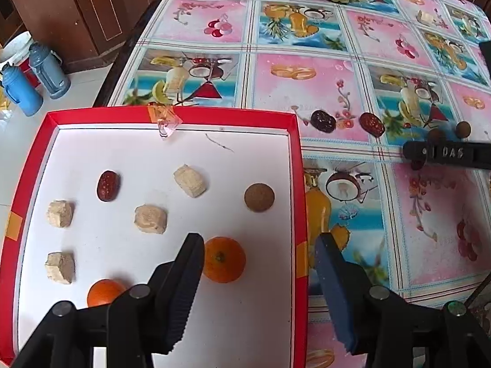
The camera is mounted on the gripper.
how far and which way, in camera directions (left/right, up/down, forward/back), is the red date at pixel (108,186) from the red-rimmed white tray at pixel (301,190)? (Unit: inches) 6.2 inches to the left, 0.1 inches up, 0.0 inches back.
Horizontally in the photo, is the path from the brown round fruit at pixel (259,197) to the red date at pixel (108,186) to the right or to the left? Left.
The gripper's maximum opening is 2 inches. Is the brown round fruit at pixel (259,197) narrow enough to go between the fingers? Yes.
